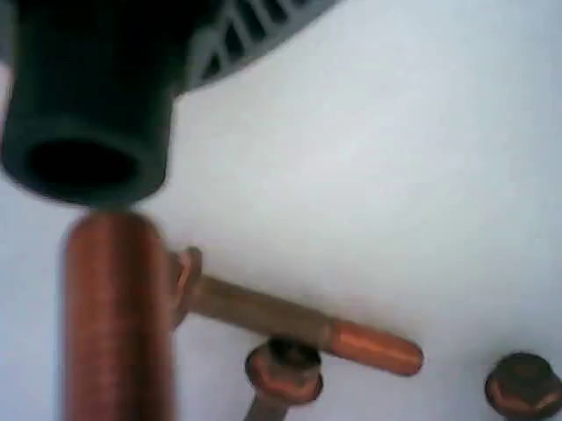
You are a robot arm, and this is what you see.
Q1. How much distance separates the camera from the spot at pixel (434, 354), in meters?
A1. 0.184m.

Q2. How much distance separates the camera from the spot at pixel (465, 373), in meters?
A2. 0.181m.

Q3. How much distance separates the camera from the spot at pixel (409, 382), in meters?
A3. 0.179m.

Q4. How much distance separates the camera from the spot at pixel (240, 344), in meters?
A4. 0.187m.

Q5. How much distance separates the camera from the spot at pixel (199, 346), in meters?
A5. 0.186m.

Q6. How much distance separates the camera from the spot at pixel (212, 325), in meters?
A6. 0.190m.

